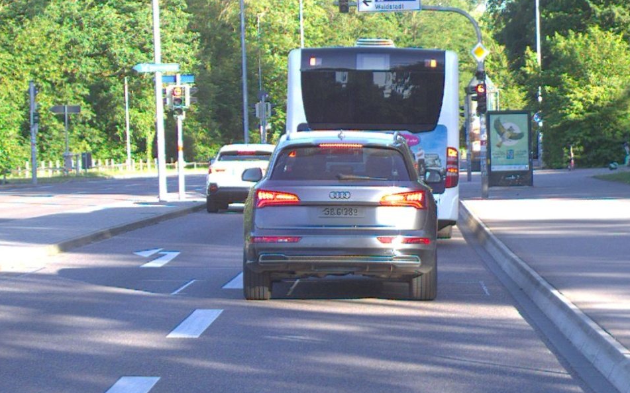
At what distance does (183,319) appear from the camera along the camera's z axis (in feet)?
63.5

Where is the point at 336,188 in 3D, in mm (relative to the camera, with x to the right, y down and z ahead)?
(205, -78, 21141)

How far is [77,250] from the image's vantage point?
102 ft

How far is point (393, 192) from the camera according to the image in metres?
21.1

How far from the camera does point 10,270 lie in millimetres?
26295

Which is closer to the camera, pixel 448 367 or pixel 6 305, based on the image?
pixel 448 367

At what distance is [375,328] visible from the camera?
61.1 ft

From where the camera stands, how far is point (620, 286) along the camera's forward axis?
68.0 ft

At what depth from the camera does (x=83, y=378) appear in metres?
14.7

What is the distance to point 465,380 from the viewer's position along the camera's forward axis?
1476 centimetres

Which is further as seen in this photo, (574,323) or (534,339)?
(574,323)

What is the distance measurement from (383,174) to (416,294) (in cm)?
205

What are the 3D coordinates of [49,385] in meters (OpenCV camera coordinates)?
(-1.66, 1.17, 14.23)

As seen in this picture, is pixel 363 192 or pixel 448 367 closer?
pixel 448 367

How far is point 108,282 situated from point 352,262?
3789 millimetres

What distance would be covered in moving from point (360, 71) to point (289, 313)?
12859mm

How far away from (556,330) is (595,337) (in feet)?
3.83

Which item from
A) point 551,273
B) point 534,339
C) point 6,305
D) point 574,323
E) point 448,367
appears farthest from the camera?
point 551,273

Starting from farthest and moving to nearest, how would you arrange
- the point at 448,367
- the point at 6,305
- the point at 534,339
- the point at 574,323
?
1. the point at 6,305
2. the point at 574,323
3. the point at 534,339
4. the point at 448,367

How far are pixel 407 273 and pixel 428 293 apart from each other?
0.33 meters

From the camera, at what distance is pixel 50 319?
19.2m

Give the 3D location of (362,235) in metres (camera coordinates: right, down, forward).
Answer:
(0.44, 0.36, 20.99)

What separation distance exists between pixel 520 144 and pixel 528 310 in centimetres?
4915
